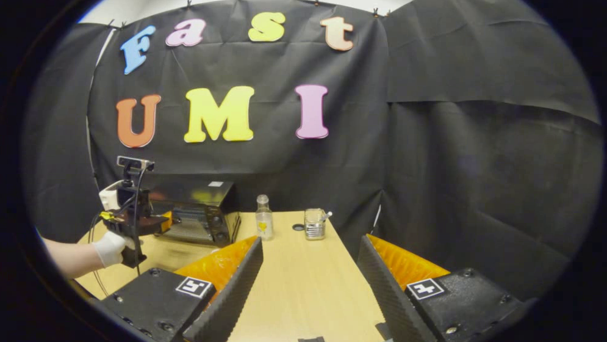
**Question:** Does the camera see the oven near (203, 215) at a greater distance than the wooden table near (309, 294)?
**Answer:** yes

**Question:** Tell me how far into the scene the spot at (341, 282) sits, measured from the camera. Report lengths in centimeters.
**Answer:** 47.7 centimeters.

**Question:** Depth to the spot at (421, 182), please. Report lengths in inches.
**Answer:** Estimated at 31.0 inches.

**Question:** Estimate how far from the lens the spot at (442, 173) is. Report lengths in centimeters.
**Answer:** About 66.1 centimeters.

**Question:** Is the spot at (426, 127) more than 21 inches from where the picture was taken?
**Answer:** yes

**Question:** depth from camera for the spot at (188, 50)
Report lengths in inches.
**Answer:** Close to 28.2 inches.

